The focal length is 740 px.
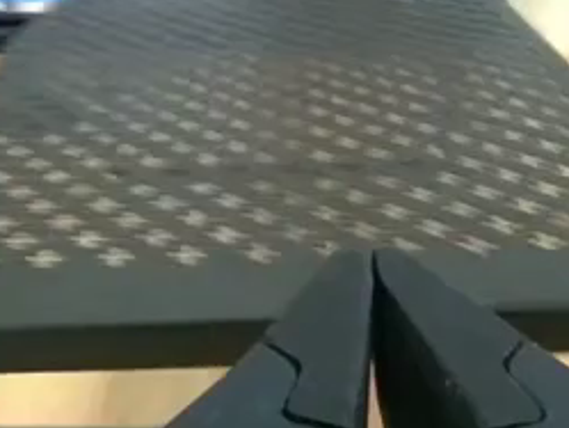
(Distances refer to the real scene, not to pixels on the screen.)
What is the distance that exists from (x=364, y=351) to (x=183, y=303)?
0.095 metres

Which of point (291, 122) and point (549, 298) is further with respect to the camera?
point (291, 122)

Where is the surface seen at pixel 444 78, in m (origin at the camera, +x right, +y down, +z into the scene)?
(0.059, -0.050, 0.269)

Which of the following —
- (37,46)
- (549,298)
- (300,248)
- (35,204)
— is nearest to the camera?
(549,298)

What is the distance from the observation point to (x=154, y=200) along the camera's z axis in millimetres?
201

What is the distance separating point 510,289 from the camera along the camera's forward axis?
16.2cm

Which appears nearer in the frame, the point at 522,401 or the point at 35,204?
the point at 522,401

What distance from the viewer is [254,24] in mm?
334

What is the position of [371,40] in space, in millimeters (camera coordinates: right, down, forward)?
(37, -74, 309)

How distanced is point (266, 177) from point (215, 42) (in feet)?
0.413

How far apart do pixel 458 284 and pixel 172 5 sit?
0.251 meters

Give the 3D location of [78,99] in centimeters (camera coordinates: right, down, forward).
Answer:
(-7.3, -4.1, 26.4)

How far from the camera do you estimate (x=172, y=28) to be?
33.4 cm

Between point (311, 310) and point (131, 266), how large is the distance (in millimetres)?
100

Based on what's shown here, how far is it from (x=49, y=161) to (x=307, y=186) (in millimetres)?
80

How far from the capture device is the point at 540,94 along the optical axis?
253mm

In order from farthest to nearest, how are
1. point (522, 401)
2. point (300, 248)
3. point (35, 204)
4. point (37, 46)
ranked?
point (37, 46), point (35, 204), point (300, 248), point (522, 401)

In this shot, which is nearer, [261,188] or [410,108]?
[261,188]

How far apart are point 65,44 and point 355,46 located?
0.125m

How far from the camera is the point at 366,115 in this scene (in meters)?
0.243

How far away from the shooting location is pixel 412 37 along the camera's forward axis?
0.310m

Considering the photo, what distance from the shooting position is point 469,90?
260 millimetres

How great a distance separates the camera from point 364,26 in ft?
1.077
